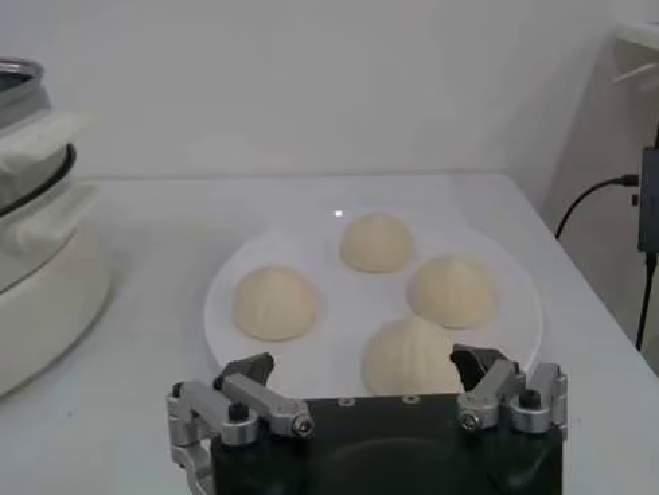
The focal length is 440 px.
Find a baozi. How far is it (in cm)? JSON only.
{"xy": [275, 301], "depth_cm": 43.4}
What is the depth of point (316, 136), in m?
0.68
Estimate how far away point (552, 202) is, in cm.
73.5
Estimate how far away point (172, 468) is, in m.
0.30
